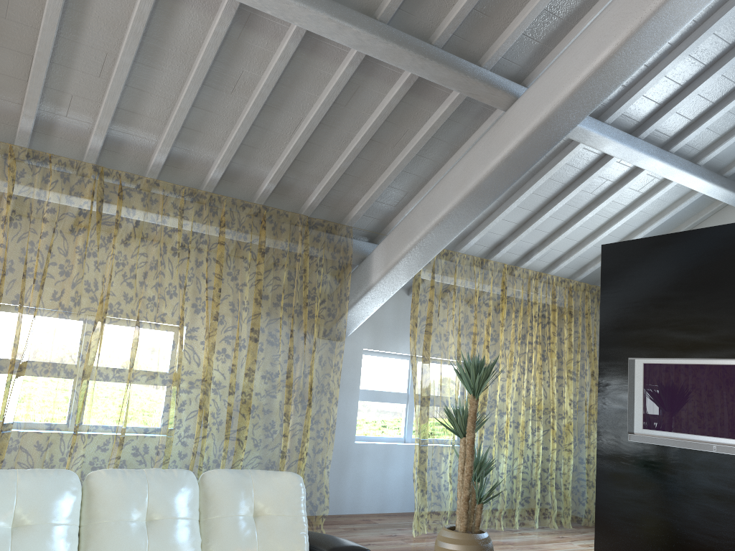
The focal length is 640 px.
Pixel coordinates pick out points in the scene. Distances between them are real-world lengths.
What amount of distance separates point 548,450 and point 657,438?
29.4 ft

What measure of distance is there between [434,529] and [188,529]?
8.89 meters

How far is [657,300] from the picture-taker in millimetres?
4951

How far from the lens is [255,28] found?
3855mm

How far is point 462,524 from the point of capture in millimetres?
4514

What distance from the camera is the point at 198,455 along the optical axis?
9397 mm

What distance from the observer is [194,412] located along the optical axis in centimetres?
973

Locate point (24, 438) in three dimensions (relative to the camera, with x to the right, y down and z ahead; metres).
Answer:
(-4.62, 2.20, 8.58)

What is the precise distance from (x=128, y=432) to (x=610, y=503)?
7021 millimetres

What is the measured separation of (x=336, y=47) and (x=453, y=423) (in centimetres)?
277

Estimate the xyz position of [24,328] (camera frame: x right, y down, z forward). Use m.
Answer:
(-4.97, 0.76, 9.21)

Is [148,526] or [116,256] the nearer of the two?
[148,526]

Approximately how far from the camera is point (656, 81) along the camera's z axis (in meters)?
4.71

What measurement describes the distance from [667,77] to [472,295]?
8.25 m

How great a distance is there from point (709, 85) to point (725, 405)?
8.01ft

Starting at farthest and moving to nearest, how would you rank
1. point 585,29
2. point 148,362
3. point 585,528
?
point 148,362, point 585,528, point 585,29

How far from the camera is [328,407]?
421 inches

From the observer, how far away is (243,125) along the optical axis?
441 cm

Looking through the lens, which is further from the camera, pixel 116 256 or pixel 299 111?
pixel 116 256

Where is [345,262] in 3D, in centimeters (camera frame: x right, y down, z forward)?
(-37, -23, 1089)

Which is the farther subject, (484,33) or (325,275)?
(325,275)

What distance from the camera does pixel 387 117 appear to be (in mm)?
4653

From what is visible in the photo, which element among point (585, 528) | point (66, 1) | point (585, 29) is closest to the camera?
point (66, 1)
